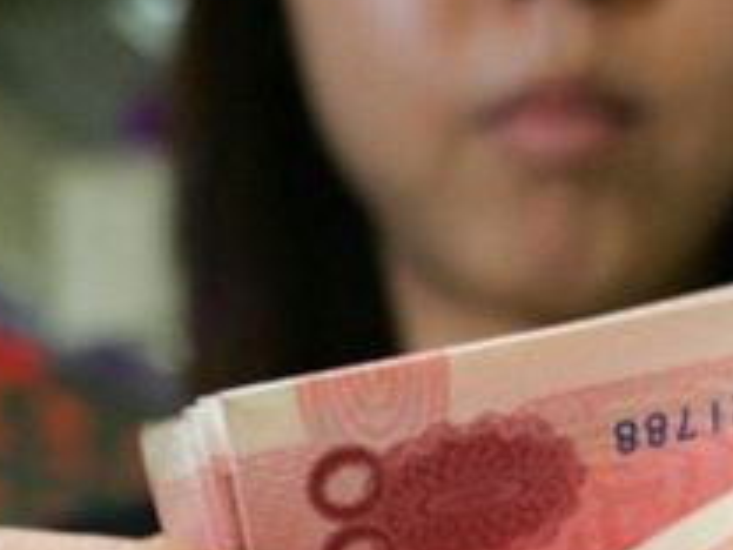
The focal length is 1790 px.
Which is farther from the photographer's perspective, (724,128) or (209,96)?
(209,96)

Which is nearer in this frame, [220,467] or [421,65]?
[220,467]

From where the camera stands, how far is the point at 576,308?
649 millimetres

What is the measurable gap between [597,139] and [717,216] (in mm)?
74

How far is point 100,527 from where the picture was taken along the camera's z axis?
80 centimetres

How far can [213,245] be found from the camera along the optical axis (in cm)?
79

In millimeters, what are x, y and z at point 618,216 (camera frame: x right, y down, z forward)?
(89, -21, 633)

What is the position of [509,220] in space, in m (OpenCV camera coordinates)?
(0.05, -0.02, 0.64)

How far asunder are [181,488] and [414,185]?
0.32 metres

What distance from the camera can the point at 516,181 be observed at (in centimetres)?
63

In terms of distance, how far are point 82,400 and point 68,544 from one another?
268cm

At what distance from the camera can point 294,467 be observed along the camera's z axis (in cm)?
34

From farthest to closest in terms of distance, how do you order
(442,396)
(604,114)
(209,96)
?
1. (209,96)
2. (604,114)
3. (442,396)

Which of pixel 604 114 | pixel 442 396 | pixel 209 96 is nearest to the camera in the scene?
pixel 442 396

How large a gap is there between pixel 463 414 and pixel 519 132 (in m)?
0.29

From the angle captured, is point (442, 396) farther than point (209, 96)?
No

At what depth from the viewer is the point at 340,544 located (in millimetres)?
350

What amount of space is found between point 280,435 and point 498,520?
0.05m

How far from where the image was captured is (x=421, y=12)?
65 centimetres

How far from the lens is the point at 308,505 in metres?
0.35

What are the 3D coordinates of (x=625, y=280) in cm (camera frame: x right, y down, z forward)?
(9, 0, 65)

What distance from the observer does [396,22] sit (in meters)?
0.65

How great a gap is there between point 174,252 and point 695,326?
517 mm
